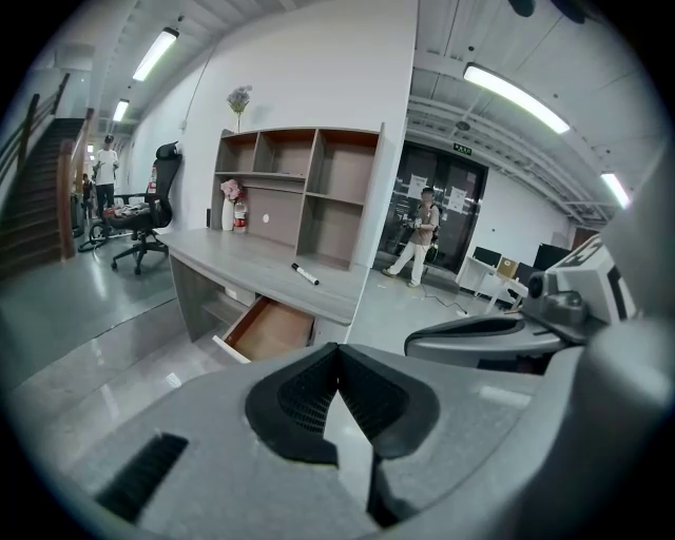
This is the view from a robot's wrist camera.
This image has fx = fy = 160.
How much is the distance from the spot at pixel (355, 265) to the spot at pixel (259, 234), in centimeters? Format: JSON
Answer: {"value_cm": 60.0}
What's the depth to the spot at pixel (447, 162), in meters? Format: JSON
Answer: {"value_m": 2.628}
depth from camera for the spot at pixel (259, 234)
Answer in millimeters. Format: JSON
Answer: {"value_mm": 890}
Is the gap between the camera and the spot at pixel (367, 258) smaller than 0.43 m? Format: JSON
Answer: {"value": false}
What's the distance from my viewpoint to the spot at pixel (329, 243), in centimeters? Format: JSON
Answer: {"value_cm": 78.5}
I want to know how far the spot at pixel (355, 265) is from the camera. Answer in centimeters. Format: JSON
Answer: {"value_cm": 75.1}
